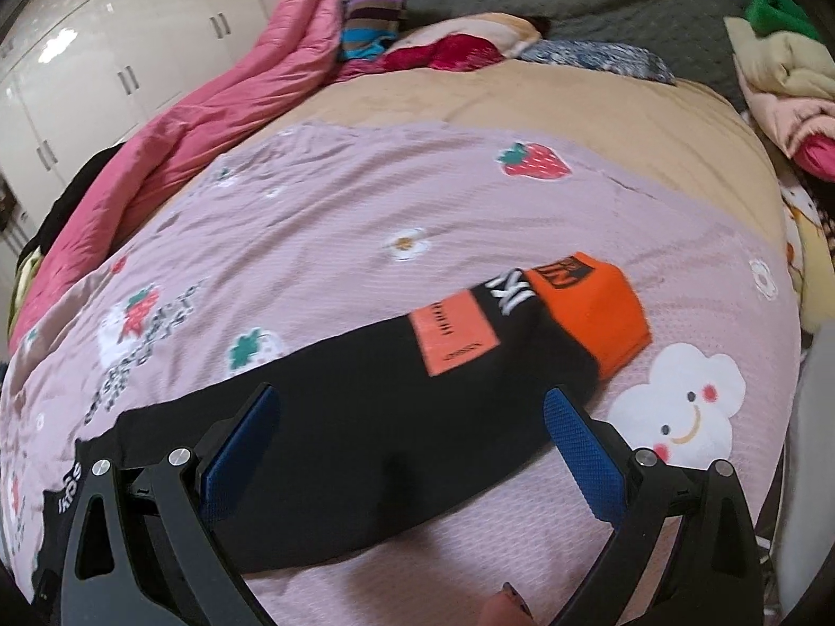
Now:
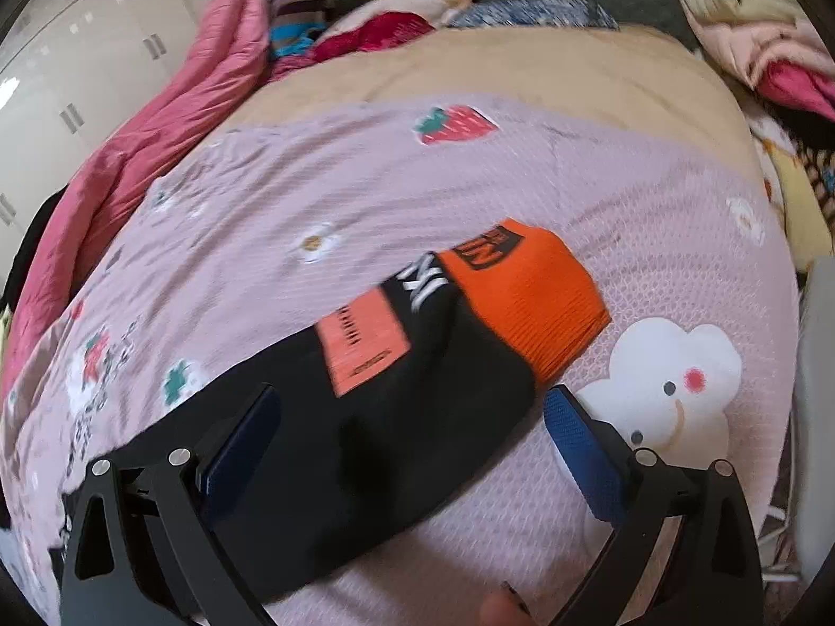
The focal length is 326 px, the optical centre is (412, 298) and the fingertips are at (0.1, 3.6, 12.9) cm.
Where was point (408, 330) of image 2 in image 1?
[497, 329]
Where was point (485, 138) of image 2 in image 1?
[560, 179]
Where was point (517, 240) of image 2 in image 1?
[588, 270]
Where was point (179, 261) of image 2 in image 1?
[255, 237]
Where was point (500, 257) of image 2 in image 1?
[574, 281]
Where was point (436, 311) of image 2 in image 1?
[523, 316]
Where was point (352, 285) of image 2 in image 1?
[442, 286]
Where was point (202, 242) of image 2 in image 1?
[284, 223]
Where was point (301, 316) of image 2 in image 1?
[393, 305]
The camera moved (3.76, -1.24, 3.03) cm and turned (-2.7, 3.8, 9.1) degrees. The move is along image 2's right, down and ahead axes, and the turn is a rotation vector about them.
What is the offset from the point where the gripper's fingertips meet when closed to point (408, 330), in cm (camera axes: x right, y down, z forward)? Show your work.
Same point in image 1: (497, 329)
Lens distortion: small
Corrected for the turn = (497, 329) rotated by (2.7, -3.8, -9.1) degrees = (477, 301)
Shift in x = 477 − 408 = 69 px
Pixels from centre = 477 − 412 = 65 px
Depth = (focal length × move right − pixels from centre × move ahead) ÷ shift = (326 × 3.76 − 65 × 3.03) ÷ 69 = (1225.76 − 196.95) ÷ 69 = 1028.81 ÷ 69 = 14.9 cm
Right of the camera = (x − centre x) × depth ÷ focal length = (408 − 412) × 14.9 ÷ 326 = -0.2 cm
Down from the camera = (y − centre y) × depth ÷ focal length = (330 − 298) × 14.9 ÷ 326 = 1.5 cm
Offset = (right, down, depth) − fingertips = (-0.2, 1.5, 14.9) − (0.1, 3.6, 12.9) = (-0.3, -2.1, 2.0) cm
If I closed now, would that point be between the fingertips? no
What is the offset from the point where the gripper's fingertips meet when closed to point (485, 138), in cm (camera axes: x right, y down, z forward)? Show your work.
Same point in image 1: (560, 179)
Lens distortion: too large to triangulate
Estimated depth ≈ 21.9 cm
Right of the camera ≈ 5.4 cm
Down from the camera ≈ -12.0 cm
Offset = (right, down, depth) − fingertips = (5.4, -12.0, 21.9) − (0.1, 3.6, 12.9) = (5.3, -15.6, 9.0) cm
If I closed now, would that point be between the fingertips? no
